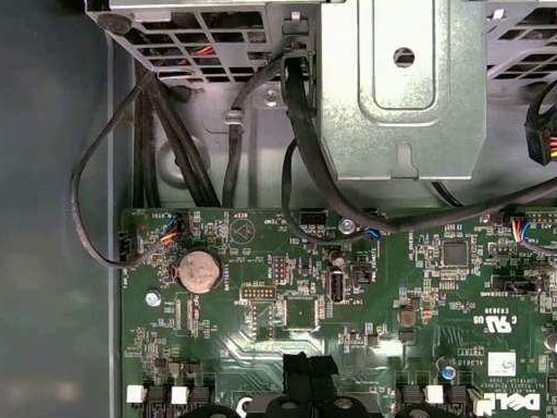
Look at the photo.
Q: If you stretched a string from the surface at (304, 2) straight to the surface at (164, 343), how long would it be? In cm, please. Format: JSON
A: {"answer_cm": 17}
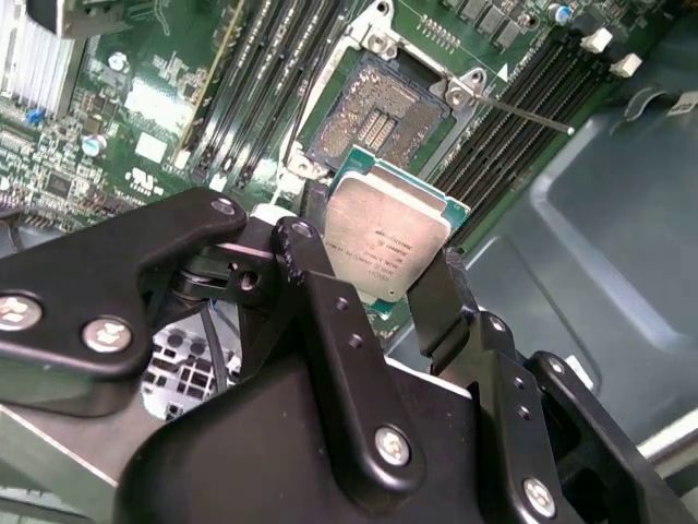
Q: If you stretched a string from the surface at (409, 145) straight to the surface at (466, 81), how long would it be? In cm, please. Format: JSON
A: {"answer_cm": 4}
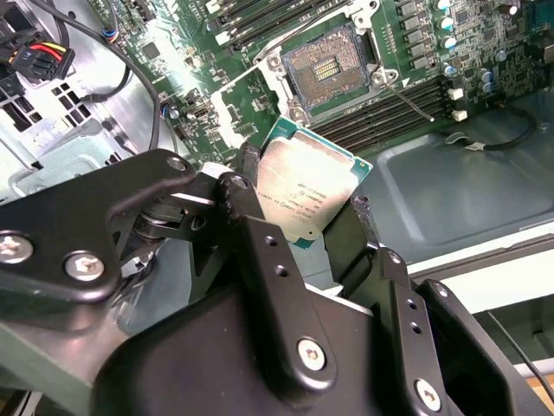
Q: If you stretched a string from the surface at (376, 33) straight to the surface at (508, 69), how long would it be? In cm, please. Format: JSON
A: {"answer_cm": 11}
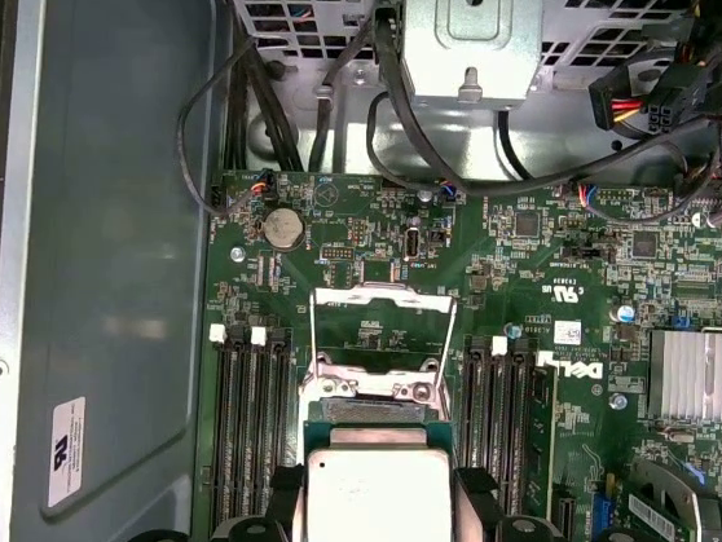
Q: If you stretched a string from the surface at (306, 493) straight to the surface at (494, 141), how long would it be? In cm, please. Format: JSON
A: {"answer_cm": 21}
